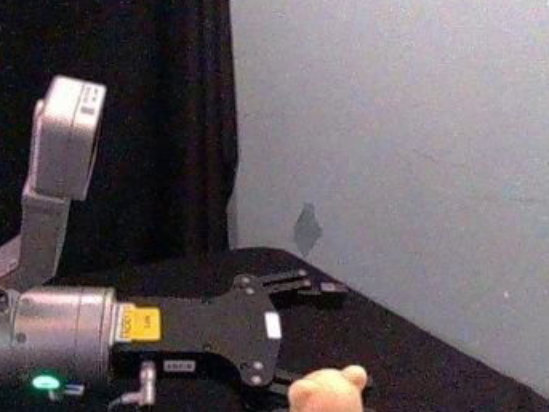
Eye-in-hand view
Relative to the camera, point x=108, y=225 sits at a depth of 0.996 m.
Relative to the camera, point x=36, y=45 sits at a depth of 0.898 m.
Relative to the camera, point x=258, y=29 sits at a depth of 0.913 m.
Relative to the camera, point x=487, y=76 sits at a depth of 0.569 m.
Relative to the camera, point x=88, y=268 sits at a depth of 0.995 m.
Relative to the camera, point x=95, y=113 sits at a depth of 0.273 m.
